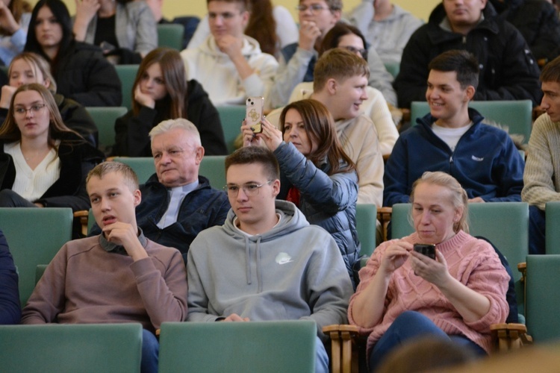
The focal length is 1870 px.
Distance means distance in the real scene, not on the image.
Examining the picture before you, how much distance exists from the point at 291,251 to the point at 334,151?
0.98 metres

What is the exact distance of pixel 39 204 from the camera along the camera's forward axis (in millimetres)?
8070

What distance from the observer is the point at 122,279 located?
6266 mm

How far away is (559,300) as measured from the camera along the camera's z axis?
5984 millimetres

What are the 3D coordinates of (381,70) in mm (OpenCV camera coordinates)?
(586, -668, 10773)

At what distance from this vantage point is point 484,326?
5.59 m

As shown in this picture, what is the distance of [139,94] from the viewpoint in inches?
371

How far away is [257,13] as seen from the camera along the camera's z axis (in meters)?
12.5

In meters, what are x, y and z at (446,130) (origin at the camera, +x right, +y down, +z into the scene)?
(0.74, -0.25, 8.36)

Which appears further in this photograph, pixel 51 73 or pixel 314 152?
pixel 51 73

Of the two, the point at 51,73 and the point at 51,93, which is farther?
the point at 51,73

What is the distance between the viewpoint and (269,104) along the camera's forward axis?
1062cm

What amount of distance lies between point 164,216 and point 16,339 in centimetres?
191

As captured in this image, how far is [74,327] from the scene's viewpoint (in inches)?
209

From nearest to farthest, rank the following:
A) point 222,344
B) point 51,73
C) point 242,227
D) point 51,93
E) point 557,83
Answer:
point 222,344
point 242,227
point 557,83
point 51,93
point 51,73

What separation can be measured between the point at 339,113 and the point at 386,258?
8.78 feet

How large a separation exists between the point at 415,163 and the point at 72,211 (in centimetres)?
156

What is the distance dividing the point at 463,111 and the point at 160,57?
1837mm

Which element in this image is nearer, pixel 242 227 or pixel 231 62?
pixel 242 227

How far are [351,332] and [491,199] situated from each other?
2.41m

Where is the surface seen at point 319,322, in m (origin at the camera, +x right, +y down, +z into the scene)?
(0.12, 0.43, 5.85)

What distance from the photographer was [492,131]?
826 cm

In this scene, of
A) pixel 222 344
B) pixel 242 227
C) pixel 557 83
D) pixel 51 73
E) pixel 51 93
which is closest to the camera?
pixel 222 344
